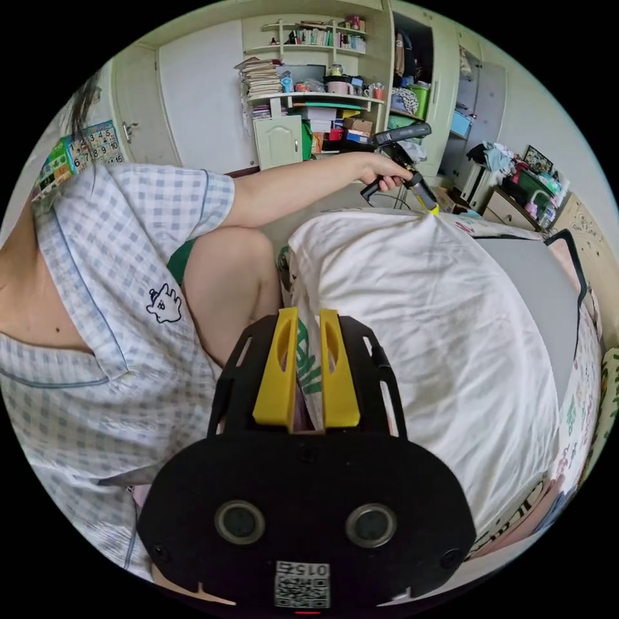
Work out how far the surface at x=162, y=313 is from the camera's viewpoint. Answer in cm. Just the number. 26.1
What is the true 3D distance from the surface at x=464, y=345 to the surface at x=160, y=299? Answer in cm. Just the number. 47.7
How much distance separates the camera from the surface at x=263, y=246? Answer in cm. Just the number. 36.1
